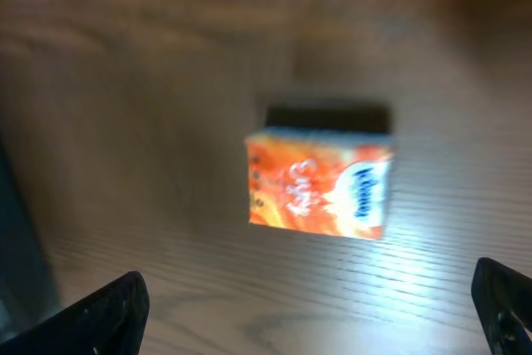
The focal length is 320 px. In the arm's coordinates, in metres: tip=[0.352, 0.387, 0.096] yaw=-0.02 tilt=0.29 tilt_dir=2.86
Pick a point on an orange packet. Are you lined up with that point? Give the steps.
Orange packet: at (317, 171)
Going straight down, the gripper lands at: (344, 194)
Gap right in the image: about -0.014 m
Gap up in the image: about 0.012 m
Image right, in the arm's axes = (cos(yaw), sin(yaw)) = (cos(-0.02), sin(-0.02)) = (1.000, -0.020)
Image up, in the arm's axes = (-sin(yaw), cos(yaw)) = (0.020, 1.000)
Move = gap right * image right + gap up * image up = -0.014 * (1.000, -0.020) + 0.012 * (0.020, 1.000) = (-0.014, 0.012) m
New position = tip + move = (0.352, 0.387) + (-0.014, 0.012) = (0.338, 0.399) m
Distance to move = sqrt((-0.014)^2 + 0.012^2) = 0.018 m
Lined up (within 0.02 m)? 0.018 < 0.02, so yes
